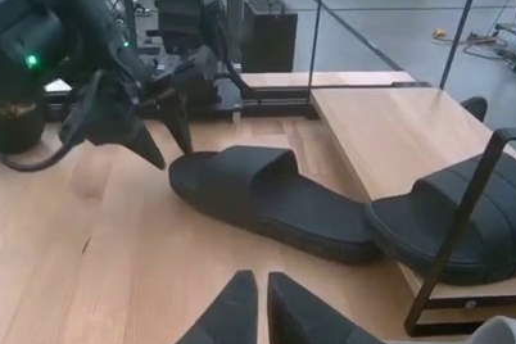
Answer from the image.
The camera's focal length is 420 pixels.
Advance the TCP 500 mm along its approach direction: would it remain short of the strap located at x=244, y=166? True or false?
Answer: False
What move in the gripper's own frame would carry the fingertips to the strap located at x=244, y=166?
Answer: Right 9 mm, down 34 mm, forward 311 mm
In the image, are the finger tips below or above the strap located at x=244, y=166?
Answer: Below
